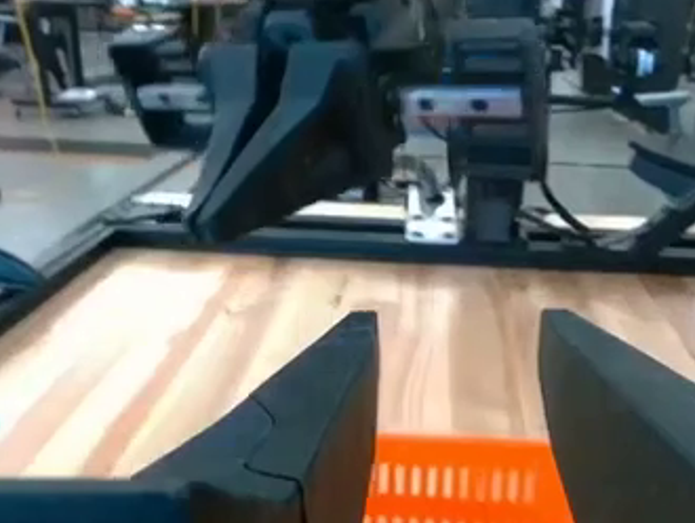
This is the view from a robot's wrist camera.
up or down, end-effector frame, gripper line to the orange basket near (464, 492), how far
[centimetres] Answer: In the gripper's frame, the orange basket near (464, 492) sits relative to its pointing line, up or down, at 15.5 centimeters down.
how far is the orange basket near (464, 492) in front of gripper along the direction its pointing
[centimetres] Answer: In the pointing direction, the distance still to close between the jaws and the orange basket near (464, 492) is 14.2 centimeters.
